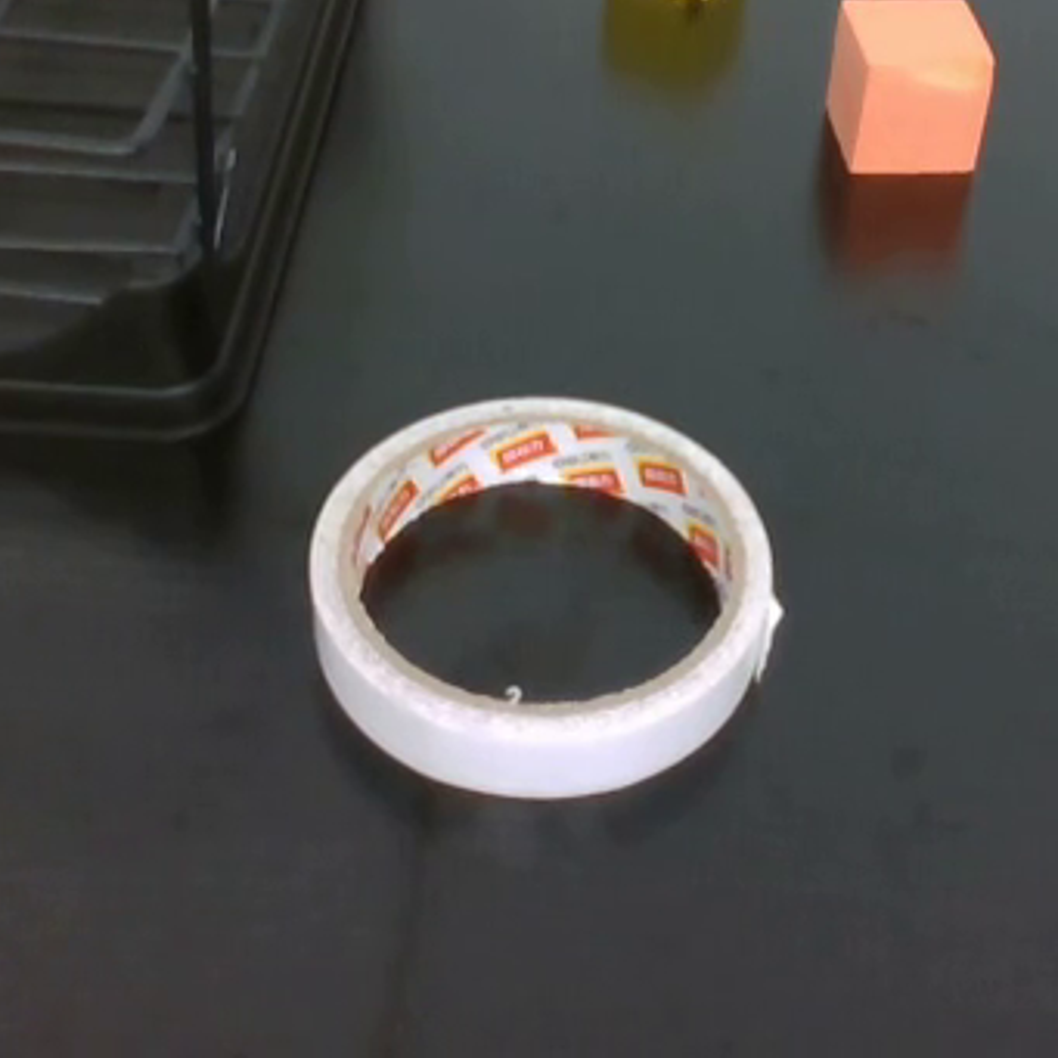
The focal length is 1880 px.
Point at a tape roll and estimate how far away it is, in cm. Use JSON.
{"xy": [525, 749], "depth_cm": 35.0}
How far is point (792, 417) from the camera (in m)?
0.449
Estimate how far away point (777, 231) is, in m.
0.507
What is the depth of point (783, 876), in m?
0.349
